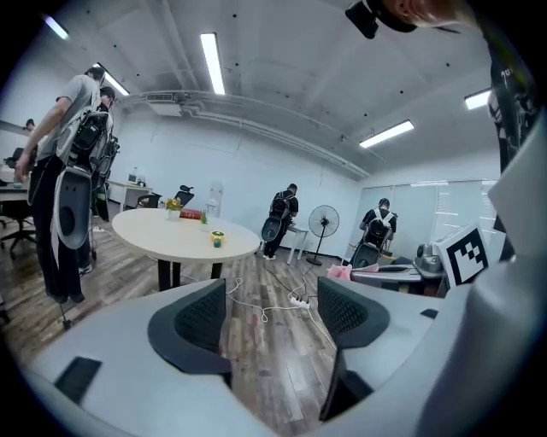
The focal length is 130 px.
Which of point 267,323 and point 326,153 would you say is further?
point 326,153

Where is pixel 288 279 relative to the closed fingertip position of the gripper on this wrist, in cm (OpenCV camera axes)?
(22.6, 93.4, 181.3)

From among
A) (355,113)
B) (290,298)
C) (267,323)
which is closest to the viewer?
(267,323)

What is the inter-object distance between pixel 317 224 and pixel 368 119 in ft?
9.82

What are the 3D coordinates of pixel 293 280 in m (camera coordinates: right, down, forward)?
(0.318, 1.012, 1.937)

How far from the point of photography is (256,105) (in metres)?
2.57

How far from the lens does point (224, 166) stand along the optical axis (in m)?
3.06

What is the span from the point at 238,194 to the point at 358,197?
3.82 m

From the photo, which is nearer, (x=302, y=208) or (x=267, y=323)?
(x=267, y=323)

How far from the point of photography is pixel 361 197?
145.00 inches

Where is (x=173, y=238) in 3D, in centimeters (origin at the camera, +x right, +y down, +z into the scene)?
(-48.1, 10.3, 52.8)

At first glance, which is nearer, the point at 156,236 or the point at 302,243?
the point at 156,236

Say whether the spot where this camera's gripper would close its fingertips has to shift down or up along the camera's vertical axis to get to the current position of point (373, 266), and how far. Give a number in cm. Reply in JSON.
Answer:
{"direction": "down", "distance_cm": 2.2}

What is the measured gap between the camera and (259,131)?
2.81m

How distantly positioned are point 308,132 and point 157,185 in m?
4.33

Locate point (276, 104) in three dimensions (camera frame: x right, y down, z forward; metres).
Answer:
(0.076, -2.978, 2.786)

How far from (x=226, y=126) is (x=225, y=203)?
2125mm

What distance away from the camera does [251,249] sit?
0.70 meters

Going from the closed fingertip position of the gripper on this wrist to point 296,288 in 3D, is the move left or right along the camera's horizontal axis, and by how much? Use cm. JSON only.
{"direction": "right", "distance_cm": 31.6}

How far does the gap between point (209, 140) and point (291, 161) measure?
7.450ft

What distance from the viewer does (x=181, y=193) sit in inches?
97.00

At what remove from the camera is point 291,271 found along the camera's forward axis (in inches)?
87.60

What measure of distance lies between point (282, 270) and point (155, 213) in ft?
6.54

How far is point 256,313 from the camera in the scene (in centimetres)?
107.0

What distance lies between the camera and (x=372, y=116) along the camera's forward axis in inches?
86.09

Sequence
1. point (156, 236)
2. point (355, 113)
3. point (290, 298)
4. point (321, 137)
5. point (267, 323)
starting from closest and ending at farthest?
point (156, 236), point (267, 323), point (290, 298), point (355, 113), point (321, 137)

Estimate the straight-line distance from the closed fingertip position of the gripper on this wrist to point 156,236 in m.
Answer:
0.66
